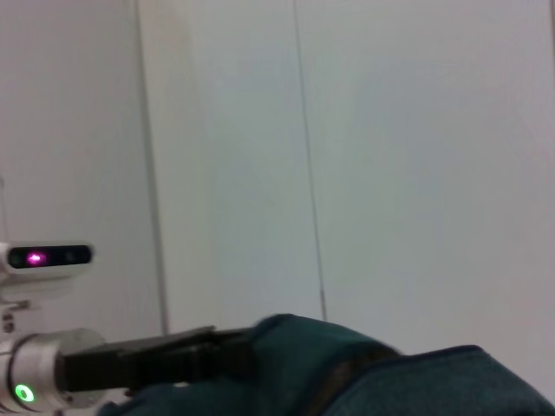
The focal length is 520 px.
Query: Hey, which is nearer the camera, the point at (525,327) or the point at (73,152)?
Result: the point at (525,327)
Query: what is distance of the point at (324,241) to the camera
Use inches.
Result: 28.2 inches
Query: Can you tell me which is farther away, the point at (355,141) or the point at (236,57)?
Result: the point at (236,57)
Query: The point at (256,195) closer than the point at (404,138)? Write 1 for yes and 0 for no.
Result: 0
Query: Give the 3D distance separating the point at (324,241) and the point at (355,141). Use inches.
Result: 6.0 inches
